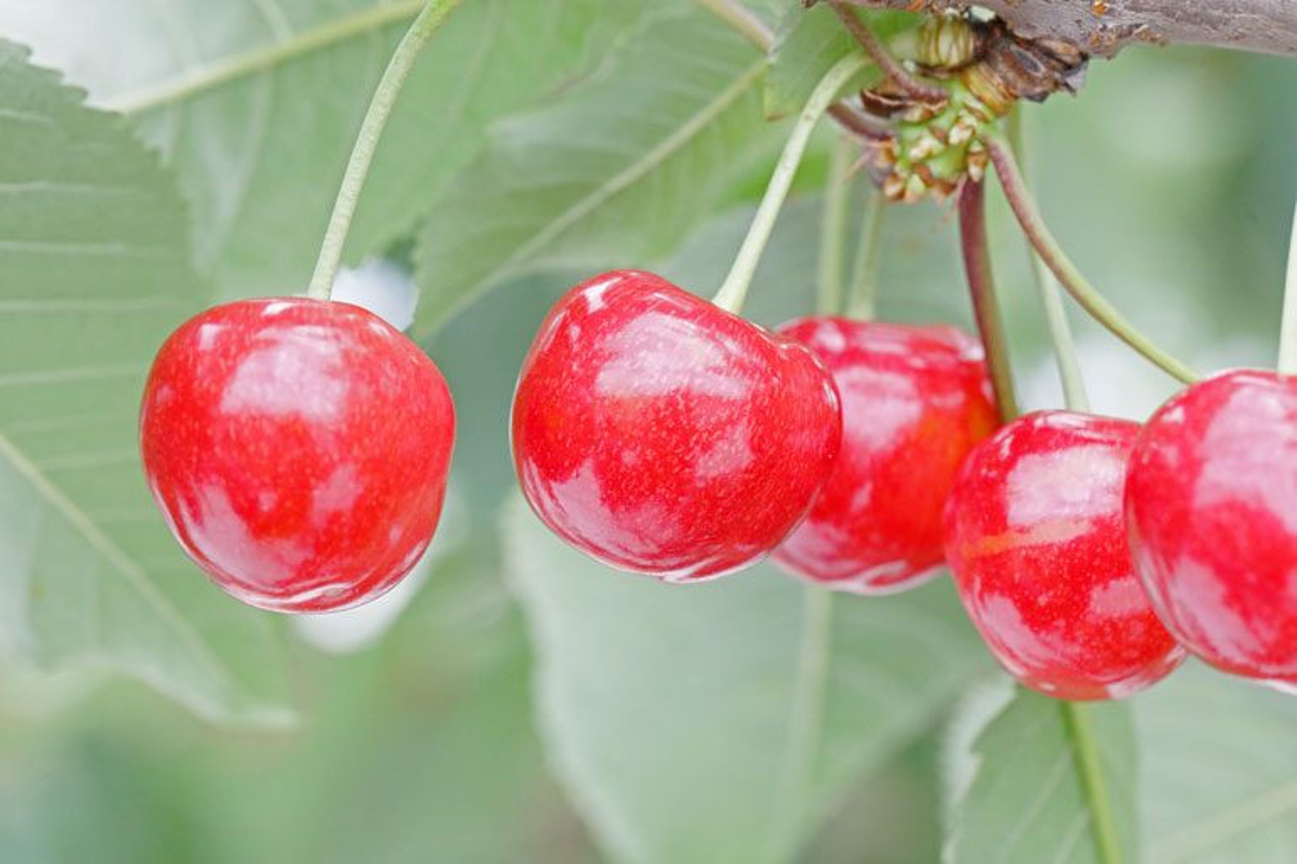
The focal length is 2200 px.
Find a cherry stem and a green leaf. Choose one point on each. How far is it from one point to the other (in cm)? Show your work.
Cherry stem: pixel (1053, 298), depth ≈ 18.3 cm
Green leaf: pixel (602, 165), depth ≈ 21.4 cm
Difference across the image ≈ 4.1 cm
Depth difference = 21.4 - 18.3 = 3.1 cm
Distance = sqrt(difference across the image^2 + depth difference^2) = sqrt(4.1^2 + 3.1^2) = 5.1 cm
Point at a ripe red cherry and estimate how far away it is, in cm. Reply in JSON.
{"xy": [671, 430], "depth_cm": 15.3}
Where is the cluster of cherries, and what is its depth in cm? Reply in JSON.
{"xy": [747, 474], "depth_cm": 15.4}
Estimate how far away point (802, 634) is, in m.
0.260
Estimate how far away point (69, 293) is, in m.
0.187
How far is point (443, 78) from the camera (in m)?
0.210
